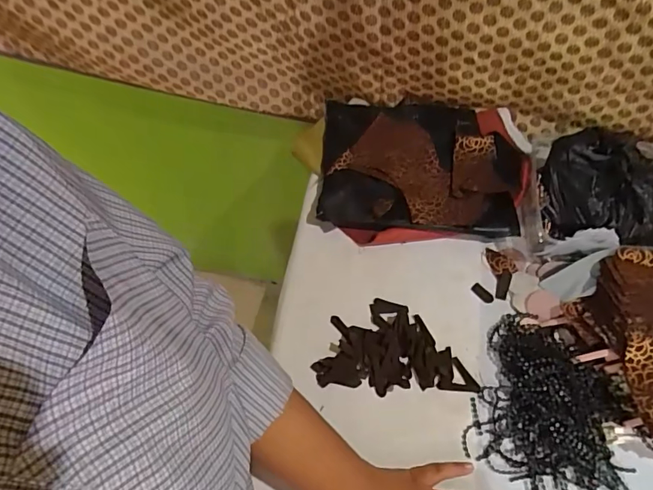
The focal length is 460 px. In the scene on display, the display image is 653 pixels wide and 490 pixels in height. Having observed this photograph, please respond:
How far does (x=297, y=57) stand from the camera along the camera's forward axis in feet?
2.241

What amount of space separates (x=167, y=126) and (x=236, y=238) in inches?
14.47

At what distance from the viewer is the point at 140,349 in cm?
18.2

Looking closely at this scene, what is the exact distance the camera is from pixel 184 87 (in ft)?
2.502

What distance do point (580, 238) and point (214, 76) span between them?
0.579m

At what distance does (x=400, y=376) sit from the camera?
0.485 m

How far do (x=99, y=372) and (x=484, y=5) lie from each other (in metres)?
0.548

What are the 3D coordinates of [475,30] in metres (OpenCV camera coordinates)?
(0.181, -0.259, 0.560)

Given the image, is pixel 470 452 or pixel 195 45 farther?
pixel 195 45

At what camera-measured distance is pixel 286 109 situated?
0.769 metres

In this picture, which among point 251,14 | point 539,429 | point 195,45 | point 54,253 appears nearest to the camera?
point 54,253

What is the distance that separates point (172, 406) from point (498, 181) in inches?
20.09

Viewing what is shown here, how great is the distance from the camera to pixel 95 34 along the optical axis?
71.3cm

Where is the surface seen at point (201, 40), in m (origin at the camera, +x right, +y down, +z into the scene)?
(-0.187, -0.307, 0.702)

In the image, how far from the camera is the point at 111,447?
0.171 m

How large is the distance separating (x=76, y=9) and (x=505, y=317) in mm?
734

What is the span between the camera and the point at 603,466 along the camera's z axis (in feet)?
1.444

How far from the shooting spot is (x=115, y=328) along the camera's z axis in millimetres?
170

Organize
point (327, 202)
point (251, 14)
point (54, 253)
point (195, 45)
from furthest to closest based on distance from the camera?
point (195, 45), point (251, 14), point (327, 202), point (54, 253)

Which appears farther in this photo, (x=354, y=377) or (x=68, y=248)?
(x=354, y=377)

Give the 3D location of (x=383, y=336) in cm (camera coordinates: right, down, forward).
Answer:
(6.2, 9.9, 49.9)

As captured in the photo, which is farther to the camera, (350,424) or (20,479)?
(350,424)

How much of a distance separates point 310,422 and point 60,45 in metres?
0.708
